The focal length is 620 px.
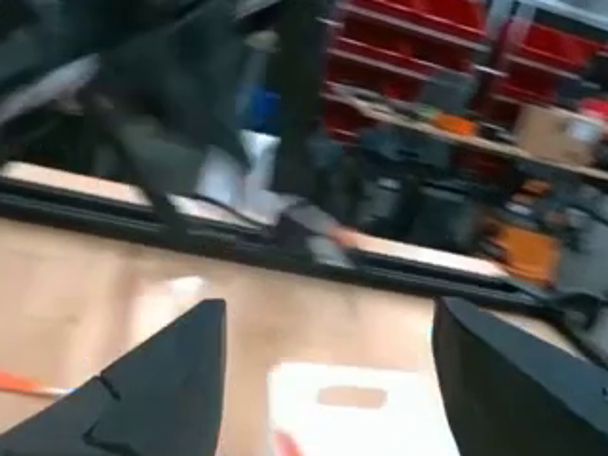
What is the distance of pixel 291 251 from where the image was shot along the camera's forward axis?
73.7 centimetres

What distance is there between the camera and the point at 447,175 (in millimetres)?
3392

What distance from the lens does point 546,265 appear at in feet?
10.647

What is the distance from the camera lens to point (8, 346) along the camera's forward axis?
1.496 feet

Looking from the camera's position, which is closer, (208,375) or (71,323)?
(208,375)

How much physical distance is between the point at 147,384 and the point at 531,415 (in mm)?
46

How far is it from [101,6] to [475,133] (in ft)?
10.352

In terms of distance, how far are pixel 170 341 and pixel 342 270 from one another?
669 mm

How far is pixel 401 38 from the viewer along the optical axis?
13.920 ft

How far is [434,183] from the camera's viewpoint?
3.172 meters

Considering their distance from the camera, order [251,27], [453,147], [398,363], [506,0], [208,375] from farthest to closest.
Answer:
[506,0], [453,147], [398,363], [251,27], [208,375]

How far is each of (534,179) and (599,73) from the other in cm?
157.2

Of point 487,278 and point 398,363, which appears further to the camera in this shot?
point 487,278

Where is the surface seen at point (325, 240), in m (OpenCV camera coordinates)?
(0.025, 0.015, 0.762)

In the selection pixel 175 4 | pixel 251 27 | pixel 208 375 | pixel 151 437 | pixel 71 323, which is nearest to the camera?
pixel 151 437

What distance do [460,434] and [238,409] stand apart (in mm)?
399

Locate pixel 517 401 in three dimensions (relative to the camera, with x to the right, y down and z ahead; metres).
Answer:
(0.027, 0.022, 0.079)

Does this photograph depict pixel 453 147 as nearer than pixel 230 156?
No

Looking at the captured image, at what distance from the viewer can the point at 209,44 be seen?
0.291 meters

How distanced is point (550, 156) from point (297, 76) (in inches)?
114.54

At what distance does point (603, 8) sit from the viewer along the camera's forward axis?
498.4cm

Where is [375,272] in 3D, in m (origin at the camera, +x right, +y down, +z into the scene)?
(0.086, 0.055, 0.767)

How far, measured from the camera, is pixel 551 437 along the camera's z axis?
72 millimetres
